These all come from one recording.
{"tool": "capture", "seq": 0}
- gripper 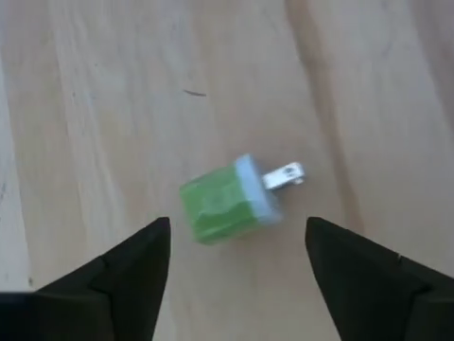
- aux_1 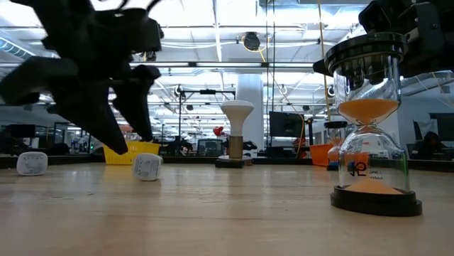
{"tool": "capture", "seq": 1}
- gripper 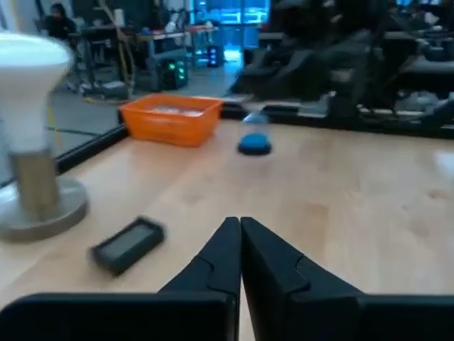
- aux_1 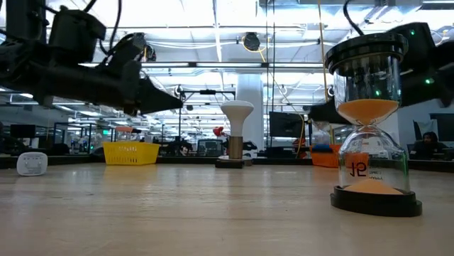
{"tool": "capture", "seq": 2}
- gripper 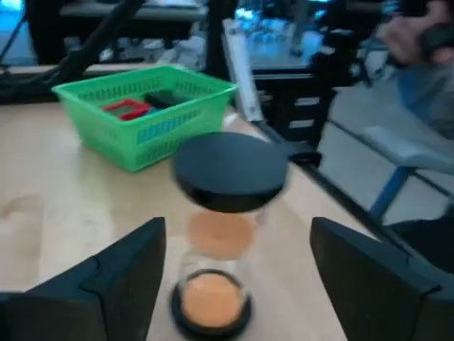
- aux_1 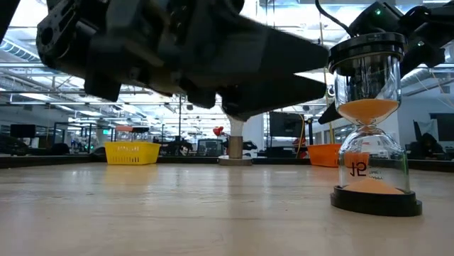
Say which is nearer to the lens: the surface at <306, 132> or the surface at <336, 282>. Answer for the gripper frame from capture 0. The surface at <336, 282>.
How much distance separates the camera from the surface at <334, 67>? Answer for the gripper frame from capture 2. 553mm.
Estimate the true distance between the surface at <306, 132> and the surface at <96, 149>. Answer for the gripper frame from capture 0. 115mm.
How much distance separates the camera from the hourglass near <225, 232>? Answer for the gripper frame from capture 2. 123mm.
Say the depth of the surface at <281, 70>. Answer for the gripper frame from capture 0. 145mm.
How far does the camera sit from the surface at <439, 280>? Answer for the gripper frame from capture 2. 65mm.
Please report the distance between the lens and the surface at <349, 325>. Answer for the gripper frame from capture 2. 84mm.
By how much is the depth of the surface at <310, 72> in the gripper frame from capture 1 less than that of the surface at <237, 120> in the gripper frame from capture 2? 52mm.
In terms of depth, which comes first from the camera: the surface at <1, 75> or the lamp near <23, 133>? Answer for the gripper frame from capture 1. The surface at <1, 75>.
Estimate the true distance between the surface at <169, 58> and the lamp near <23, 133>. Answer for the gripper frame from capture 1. 4074mm.
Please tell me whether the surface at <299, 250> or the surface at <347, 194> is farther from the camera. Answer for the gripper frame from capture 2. The surface at <347, 194>.
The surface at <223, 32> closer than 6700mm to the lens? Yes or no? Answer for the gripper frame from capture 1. Yes.
